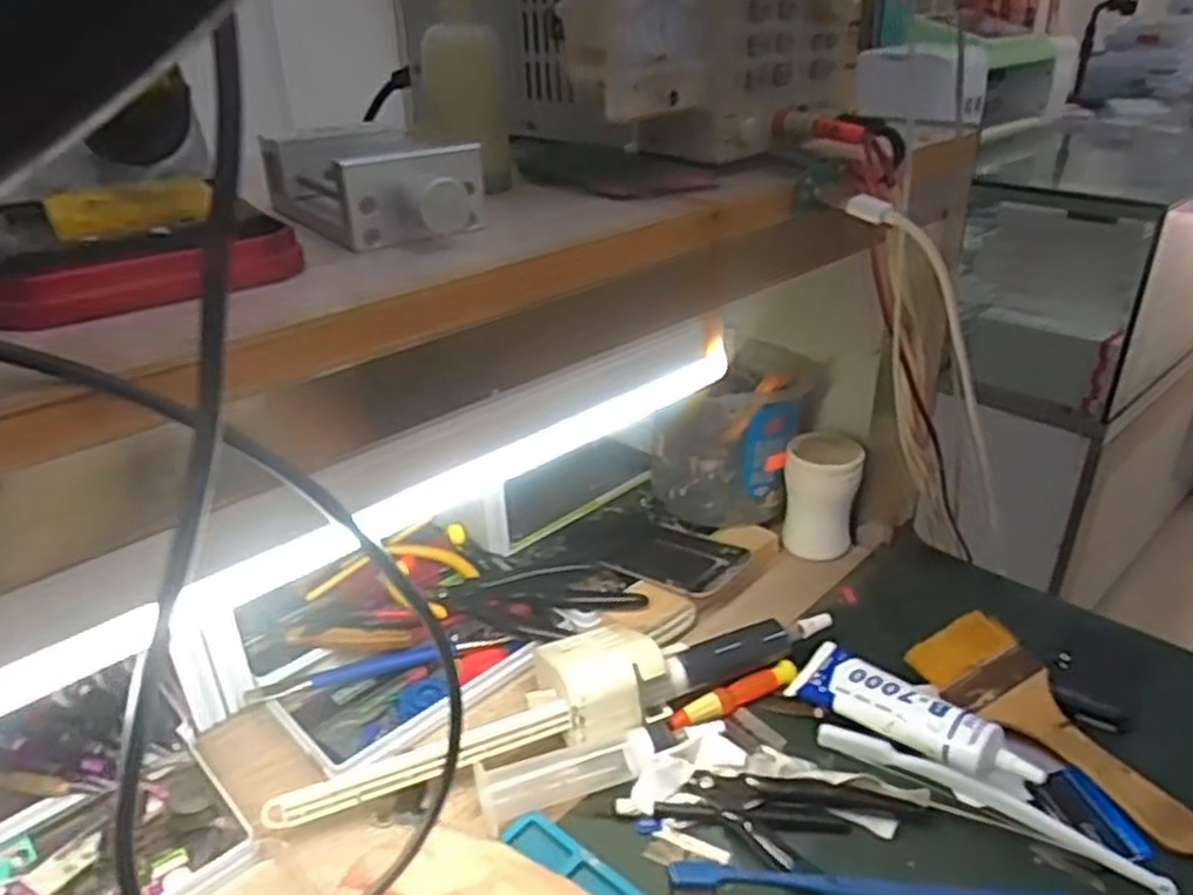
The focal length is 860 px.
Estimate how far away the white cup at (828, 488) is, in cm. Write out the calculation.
Endpoints: (828, 431), (811, 560)
Actual span: about 9.7 cm
Apparent span = sqrt((828 - 811)^2 + (560 - 431)^2) = 130 px
Distance from the camera = focal length * actual span / apparent span = 860 * 9.7 / 130 = 64.2 cm
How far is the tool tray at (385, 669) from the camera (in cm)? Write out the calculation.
Endpoints: (276, 710), (501, 557)
Actual span: about 17.9 cm
Apparent span = sqrt((501 - 276)^2 + (710 - 557)^2) = 272 px
Distance from the camera = focal length * actual span / apparent span = 860 * 17.9 / 272 = 56.6 cm
